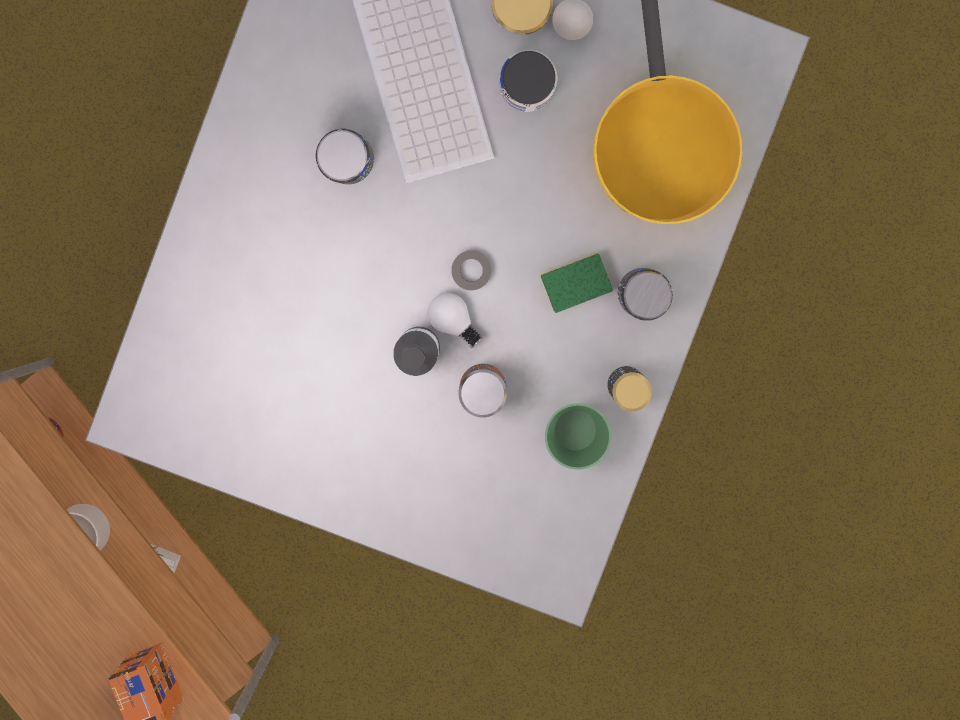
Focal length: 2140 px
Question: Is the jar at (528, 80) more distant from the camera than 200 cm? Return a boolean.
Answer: true

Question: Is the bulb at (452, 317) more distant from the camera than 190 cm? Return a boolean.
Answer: true

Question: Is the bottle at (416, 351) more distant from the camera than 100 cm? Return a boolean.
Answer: true

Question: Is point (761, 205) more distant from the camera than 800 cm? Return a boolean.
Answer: false

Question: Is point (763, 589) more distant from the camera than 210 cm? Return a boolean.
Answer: true

